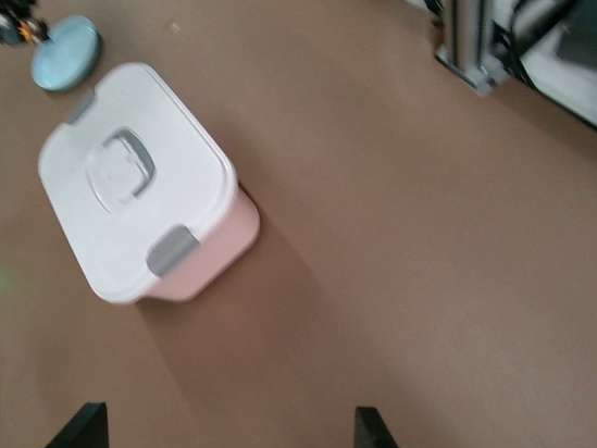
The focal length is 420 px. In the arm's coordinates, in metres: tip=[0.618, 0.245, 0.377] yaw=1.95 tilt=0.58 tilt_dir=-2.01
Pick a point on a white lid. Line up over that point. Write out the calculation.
White lid: pixel (140, 184)
Spot straight below the gripper: (384, 396)
Offset right in the image ≈ -0.253 m
Offset up in the image ≈ 0.264 m
Image right, in the arm's axes = (cos(yaw), sin(yaw)) = (cos(1.95), sin(1.95)) = (-0.370, 0.929)
Image up, in the arm's axes = (-sin(yaw), cos(yaw)) = (-0.929, -0.370)
Move = offset right × image right + offset up × image up = -0.253 × (-0.370, 0.929) + 0.264 × (-0.929, -0.370) = (-0.152, -0.333) m
Target = tip + move = (0.618, 0.245) + (-0.152, -0.333) = (0.466, -0.088) m
Distance to move = √((-0.152)² + (-0.333)²) = 0.366 m
Lined up to begin with (within 0.02 m)? 0.366 ≥ 0.02, so no
